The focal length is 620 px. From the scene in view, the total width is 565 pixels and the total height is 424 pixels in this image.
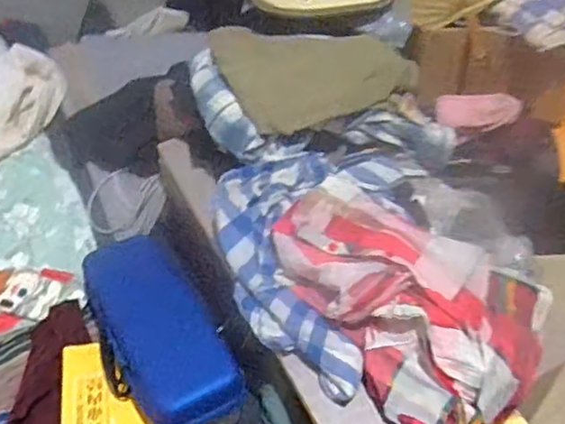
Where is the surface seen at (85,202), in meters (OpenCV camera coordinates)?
(-0.393, -0.019, 1.230)

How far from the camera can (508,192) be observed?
115.9 centimetres

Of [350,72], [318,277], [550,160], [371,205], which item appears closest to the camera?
[318,277]

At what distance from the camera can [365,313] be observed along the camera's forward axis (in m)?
0.748

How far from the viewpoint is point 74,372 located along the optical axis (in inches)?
37.03

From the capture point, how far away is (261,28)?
1.243 metres

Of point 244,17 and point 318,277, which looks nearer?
point 318,277

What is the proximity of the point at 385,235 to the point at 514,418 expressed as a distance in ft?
0.939

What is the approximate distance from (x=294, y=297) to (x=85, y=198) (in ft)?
1.990

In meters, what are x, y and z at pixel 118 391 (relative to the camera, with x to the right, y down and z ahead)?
(-0.241, 0.264, 0.907)

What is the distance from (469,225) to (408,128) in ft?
0.675

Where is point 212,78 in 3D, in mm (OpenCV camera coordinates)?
(-113, -215, 990)

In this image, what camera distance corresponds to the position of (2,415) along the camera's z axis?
0.946 meters

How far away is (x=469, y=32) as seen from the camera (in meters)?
1.293

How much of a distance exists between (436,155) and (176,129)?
1.503 feet

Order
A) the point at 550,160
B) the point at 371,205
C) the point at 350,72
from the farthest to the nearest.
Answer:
the point at 550,160 → the point at 350,72 → the point at 371,205

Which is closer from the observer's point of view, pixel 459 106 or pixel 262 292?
pixel 262 292

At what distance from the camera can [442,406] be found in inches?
28.29

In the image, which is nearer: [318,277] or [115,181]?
[318,277]

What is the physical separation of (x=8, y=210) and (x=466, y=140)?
91.1 cm

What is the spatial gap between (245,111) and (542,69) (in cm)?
77.6

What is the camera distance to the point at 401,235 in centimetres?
82.7

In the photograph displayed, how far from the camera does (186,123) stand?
1089 millimetres
